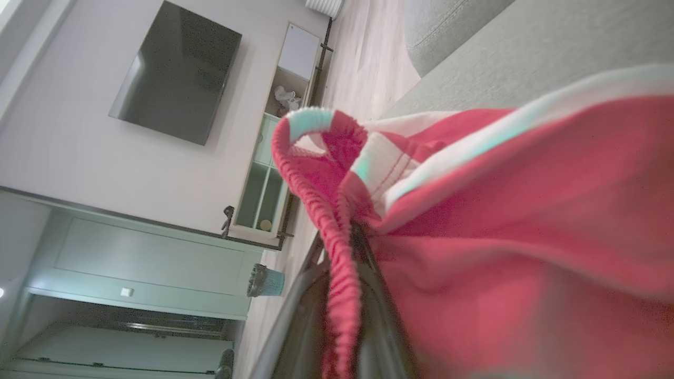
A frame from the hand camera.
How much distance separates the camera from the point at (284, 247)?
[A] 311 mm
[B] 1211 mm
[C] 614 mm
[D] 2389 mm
[D]
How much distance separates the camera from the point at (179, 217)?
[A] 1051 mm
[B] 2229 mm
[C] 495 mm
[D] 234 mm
[B]
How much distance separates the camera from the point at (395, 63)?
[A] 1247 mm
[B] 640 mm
[A]
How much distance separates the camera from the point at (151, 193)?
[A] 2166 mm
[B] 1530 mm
[A]
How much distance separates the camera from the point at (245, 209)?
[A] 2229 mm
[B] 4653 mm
[A]
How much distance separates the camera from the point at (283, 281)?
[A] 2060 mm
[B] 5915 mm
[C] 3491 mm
[A]
